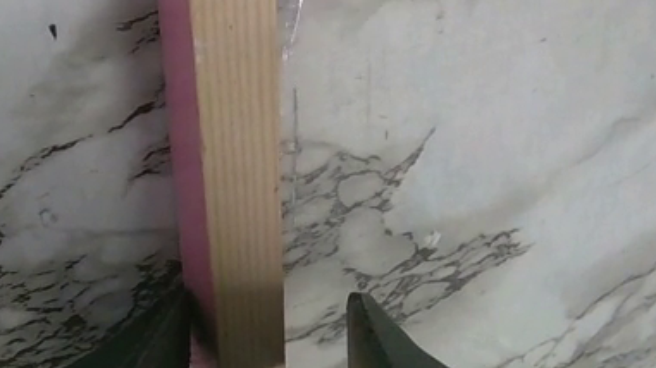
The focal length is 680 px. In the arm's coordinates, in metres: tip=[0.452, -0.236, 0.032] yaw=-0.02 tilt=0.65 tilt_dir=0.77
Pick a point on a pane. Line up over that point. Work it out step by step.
Pane: at (570, 160)
Going straight down, the gripper lands at: (267, 306)
Error right in the image ≈ 0.100 m
Error up in the image ≈ 0.014 m
Image right, in the arm's axes = (cos(yaw), sin(yaw)) = (cos(-0.02), sin(-0.02)) = (1.000, -0.020)
Image up, in the arm's axes = (-sin(yaw), cos(yaw)) = (0.020, 1.000)
Move = error right × image right + error up × image up = 0.100 × (1.000, -0.020) + 0.014 × (0.020, 1.000) = (0.100, 0.012) m
New position = tip + move = (0.452, -0.236) + (0.100, 0.012) = (0.552, -0.224) m
Length of the move = √(0.100² + 0.012²) = 0.101 m
Lined up before moving (within 0.02 m)? 0.101 ≥ 0.02, so no
